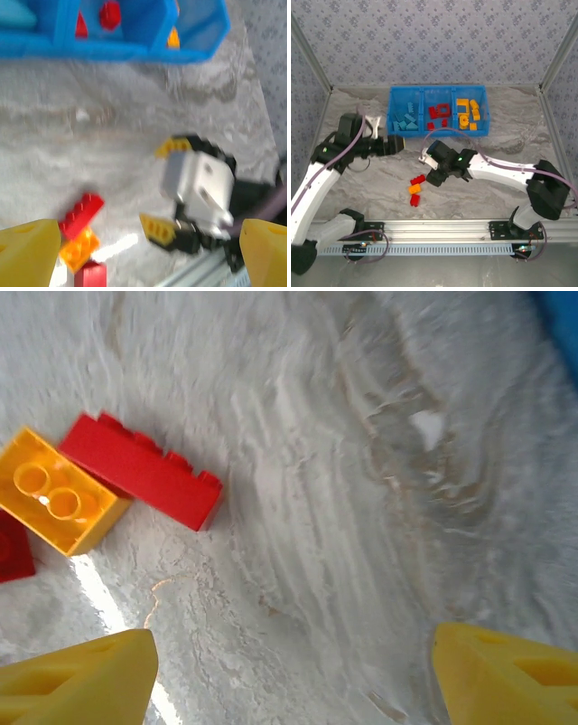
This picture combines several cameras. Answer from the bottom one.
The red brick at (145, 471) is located 9.0 centimetres from the end effector's fingertips.
